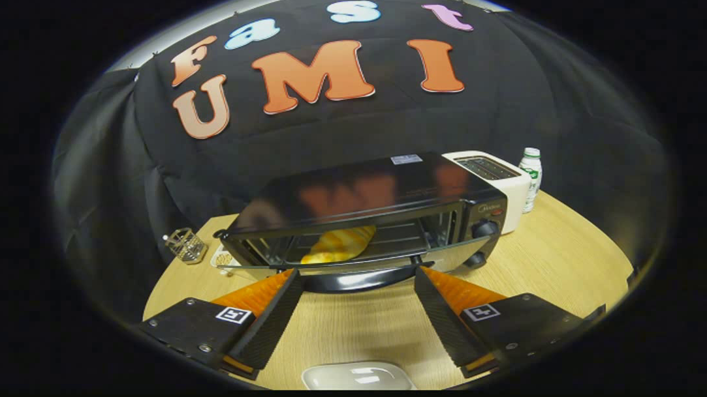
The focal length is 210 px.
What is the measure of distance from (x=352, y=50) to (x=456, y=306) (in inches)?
30.36

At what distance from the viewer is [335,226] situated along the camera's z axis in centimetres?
25.8

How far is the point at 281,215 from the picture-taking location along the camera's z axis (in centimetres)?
29.6

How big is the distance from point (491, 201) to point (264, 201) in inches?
13.96

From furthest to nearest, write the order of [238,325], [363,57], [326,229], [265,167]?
[265,167] > [363,57] > [326,229] > [238,325]

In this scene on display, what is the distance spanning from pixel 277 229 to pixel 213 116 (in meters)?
0.776

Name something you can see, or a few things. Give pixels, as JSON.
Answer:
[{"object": "wooden table", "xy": [562, 263]}]

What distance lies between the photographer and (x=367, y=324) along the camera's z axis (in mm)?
275

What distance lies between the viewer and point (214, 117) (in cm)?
68.5

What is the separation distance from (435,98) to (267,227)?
69.8cm

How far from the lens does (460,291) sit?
10.0cm

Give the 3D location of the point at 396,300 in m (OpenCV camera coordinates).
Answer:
(0.070, 0.194, 0.310)

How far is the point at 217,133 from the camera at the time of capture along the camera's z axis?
2.388 ft

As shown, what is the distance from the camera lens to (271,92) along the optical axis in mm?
636

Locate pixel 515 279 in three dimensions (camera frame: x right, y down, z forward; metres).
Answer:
(0.293, 0.170, 0.277)

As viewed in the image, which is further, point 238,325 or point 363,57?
point 363,57

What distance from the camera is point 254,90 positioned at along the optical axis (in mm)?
628

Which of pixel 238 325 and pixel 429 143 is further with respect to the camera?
pixel 429 143
